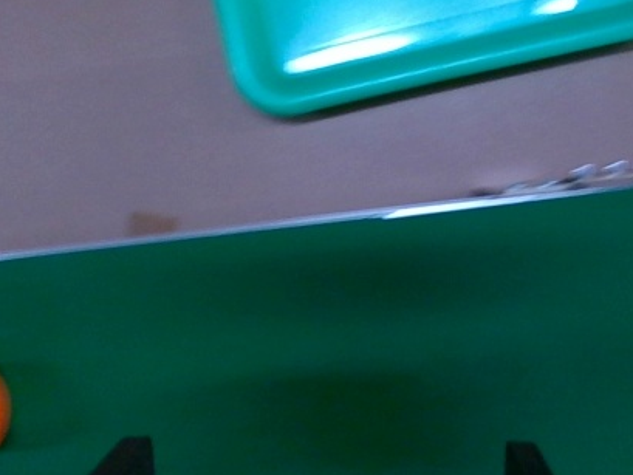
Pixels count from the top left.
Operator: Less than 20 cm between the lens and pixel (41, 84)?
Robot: no
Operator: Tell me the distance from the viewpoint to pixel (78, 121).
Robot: 36.0 cm
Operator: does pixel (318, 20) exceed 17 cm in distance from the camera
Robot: yes
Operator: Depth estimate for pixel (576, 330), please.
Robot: 26.2 cm
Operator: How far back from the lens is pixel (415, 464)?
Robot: 28.1 cm
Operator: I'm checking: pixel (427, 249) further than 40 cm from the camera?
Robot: no
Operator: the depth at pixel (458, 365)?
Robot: 27.2 cm
